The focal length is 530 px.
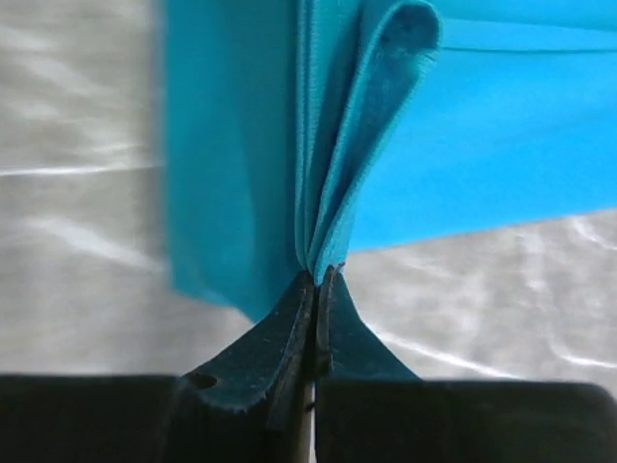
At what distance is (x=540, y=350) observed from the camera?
0.322m

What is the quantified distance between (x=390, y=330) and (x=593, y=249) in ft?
0.474

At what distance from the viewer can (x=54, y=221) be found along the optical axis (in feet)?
0.629

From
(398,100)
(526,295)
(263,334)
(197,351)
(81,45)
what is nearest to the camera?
(263,334)

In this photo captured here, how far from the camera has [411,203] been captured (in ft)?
0.806

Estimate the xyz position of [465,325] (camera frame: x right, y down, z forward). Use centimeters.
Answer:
(8.7, 5.2, 28.9)

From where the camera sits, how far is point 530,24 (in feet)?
0.766

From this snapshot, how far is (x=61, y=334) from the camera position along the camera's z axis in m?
0.205

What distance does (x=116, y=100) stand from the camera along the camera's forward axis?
18.7 centimetres

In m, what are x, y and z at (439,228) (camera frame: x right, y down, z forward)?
(0.065, -0.002, 0.257)

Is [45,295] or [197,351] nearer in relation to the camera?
[45,295]

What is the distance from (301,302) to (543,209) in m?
0.210

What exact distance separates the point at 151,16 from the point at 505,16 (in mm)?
151

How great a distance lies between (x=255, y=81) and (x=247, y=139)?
0.021 m

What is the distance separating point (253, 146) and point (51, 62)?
0.232 ft

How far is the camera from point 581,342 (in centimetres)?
33.7

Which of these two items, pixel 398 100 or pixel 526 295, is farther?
pixel 526 295

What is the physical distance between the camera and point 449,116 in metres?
0.234

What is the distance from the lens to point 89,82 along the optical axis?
0.596ft

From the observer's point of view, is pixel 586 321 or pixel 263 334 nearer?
pixel 263 334

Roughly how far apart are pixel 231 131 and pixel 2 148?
0.246 ft

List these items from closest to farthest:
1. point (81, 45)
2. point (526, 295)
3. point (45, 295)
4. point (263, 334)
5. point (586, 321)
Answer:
point (263, 334) < point (81, 45) < point (45, 295) < point (526, 295) < point (586, 321)

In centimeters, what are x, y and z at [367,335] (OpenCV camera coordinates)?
(1.1, 1.9, 9.8)
